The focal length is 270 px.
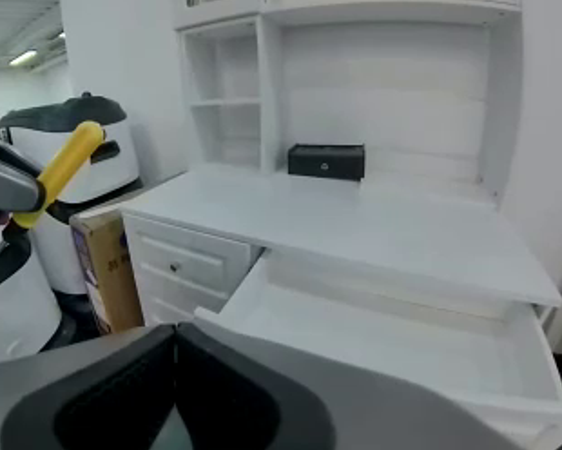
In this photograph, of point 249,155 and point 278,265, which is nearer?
point 278,265

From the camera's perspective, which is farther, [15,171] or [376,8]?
[376,8]

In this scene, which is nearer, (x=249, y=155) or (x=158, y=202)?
(x=158, y=202)

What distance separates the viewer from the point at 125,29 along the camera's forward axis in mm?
1008

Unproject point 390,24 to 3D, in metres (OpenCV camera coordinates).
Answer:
(0.395, -0.614, 0.786)

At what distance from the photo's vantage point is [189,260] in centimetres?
64.6

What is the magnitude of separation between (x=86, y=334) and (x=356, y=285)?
1088 mm

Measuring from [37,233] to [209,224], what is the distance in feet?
2.829

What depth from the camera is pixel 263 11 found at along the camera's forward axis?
66.3 centimetres

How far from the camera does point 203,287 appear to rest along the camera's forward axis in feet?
2.198

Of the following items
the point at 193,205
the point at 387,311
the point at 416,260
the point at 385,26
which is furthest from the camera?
the point at 385,26

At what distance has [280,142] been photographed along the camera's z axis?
947 millimetres

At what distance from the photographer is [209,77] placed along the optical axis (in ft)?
3.079

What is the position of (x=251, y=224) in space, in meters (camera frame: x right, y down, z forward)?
(-0.065, -0.002, 0.615)

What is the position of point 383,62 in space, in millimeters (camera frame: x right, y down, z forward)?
(363, -509, 846)

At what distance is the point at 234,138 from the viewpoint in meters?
1.082

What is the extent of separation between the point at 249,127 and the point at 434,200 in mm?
683

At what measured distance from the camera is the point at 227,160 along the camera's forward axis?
1072mm

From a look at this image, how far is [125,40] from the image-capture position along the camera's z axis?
103.7 centimetres

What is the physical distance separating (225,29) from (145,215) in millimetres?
641

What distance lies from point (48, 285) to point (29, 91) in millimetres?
5666

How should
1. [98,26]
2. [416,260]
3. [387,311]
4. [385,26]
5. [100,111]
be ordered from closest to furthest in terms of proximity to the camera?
1. [416,260]
2. [387,311]
3. [385,26]
4. [100,111]
5. [98,26]

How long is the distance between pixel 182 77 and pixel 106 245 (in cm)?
64.0
